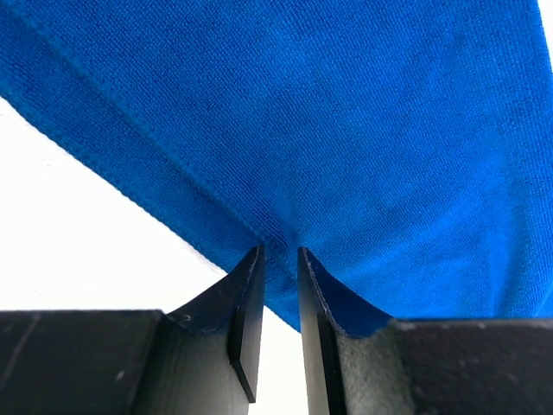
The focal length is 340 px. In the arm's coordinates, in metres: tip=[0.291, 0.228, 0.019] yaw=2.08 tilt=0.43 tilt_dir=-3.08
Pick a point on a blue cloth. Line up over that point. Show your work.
Blue cloth: pixel (373, 134)
Going straight down, the gripper lands at: (277, 245)
Offset right in the picture ≈ 0.039 m
Offset up in the picture ≈ 0.049 m
Picture right, in the arm's axes = (cos(yaw), sin(yaw)) = (cos(2.08), sin(2.08)) = (-0.487, 0.873)
Picture up, in the arm's axes = (-sin(yaw), cos(yaw)) = (-0.873, -0.487)
Move = offset right × picture right + offset up × picture up = 0.039 × (-0.487, 0.873) + 0.049 × (-0.873, -0.487) = (-0.062, 0.010) m
Goal = tip + move = (0.291, 0.228) + (-0.062, 0.010) = (0.229, 0.238) m
Distance to move = √((-0.062)² + 0.010²) = 0.063 m
Lined up before moving (within 0.02 m)? 0.063 ≥ 0.02, so no
